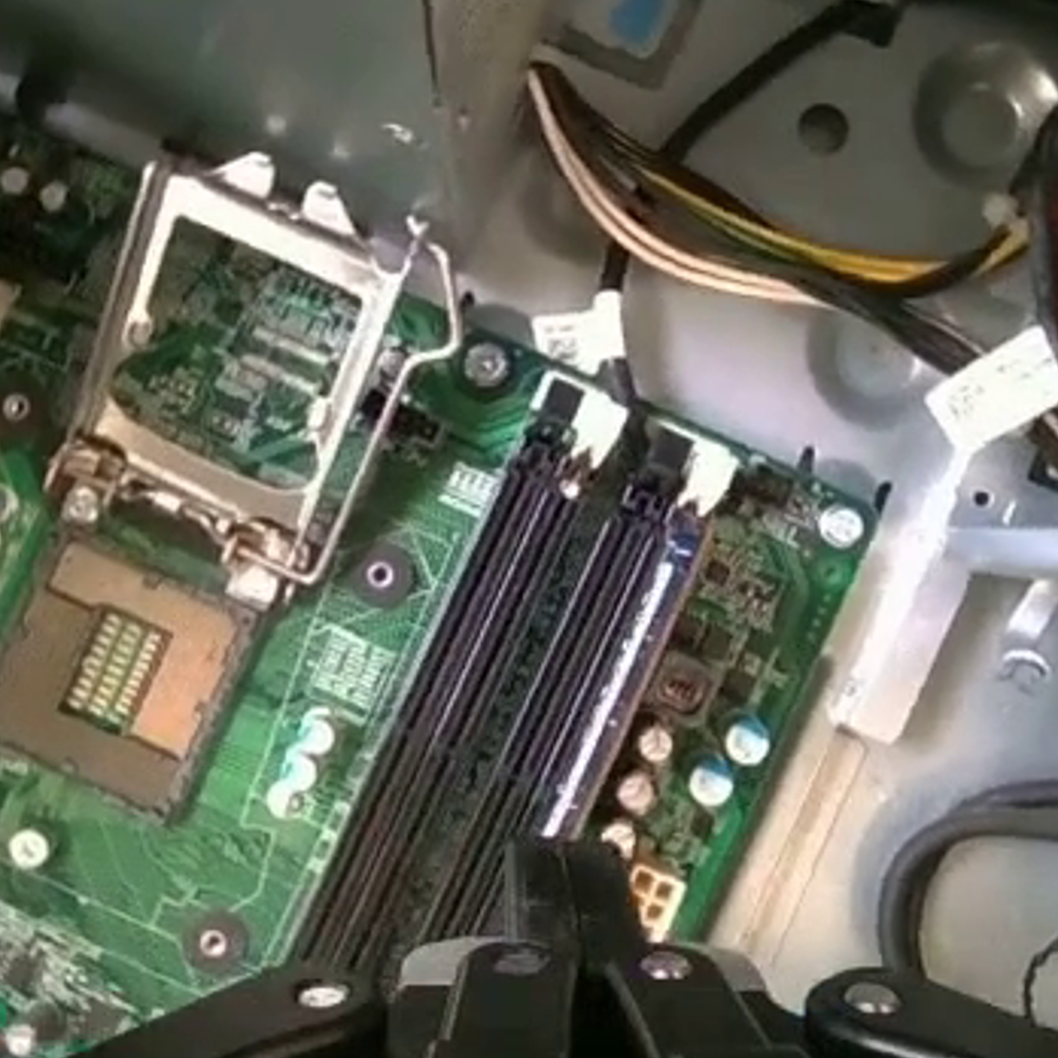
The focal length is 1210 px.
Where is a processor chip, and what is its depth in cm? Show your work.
Position in the image: (120, 667)
Edges: (19, 627), (218, 720)
Span in pixels = √((218 − 19)² + (720 − 627)²) = 220 px
Actual span ≈ 4.0 cm
Distance from the camera = focal length × actual span ÷ span in pixels = 1210 × 4.0 ÷ 220 = 22.0 cm
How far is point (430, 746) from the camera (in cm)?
21.7
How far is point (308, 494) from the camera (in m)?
0.211
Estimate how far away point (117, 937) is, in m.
0.222
